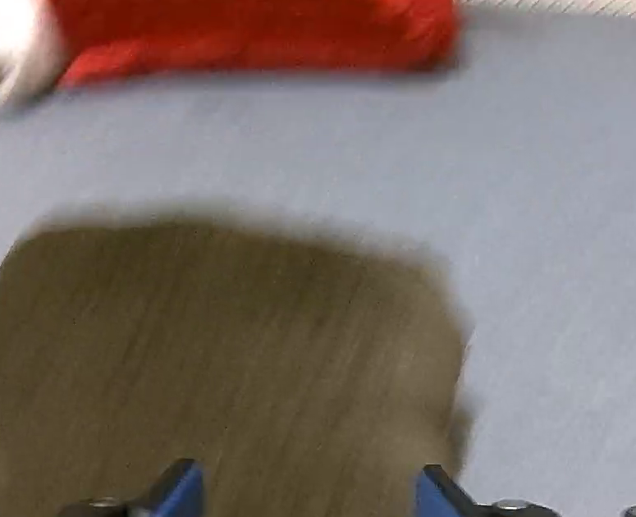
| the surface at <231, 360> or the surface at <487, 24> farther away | the surface at <487, 24> |
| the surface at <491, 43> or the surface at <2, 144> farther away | the surface at <491, 43> |
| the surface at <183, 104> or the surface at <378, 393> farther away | the surface at <183, 104> |
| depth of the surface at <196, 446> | 0.238 m |
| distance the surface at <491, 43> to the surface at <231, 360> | 0.818 m |
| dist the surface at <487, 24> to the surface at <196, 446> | 0.979 m |
